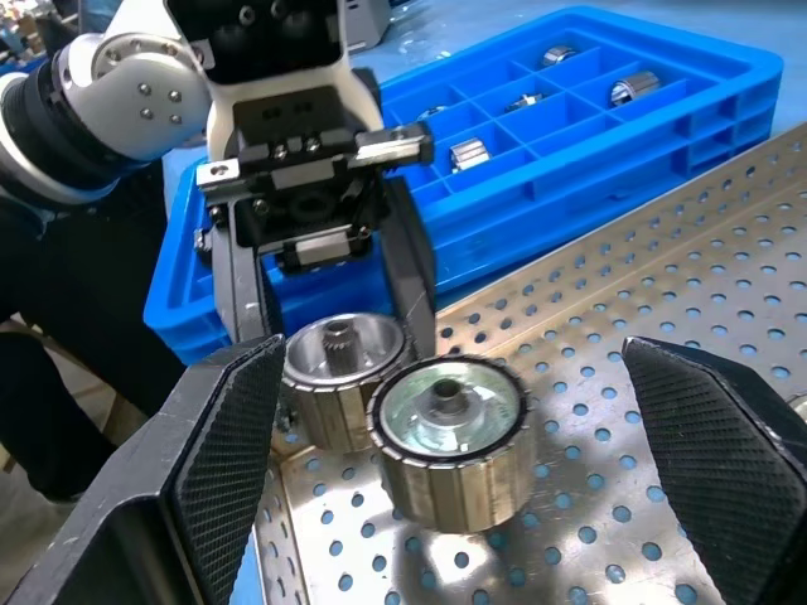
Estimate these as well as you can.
Would the blue tray at [578, 160] survive a crop that discards the left half of the image?
yes
Turn this picture through a full turn: is the blue tray at [578, 160] then on the left or right of it?
right
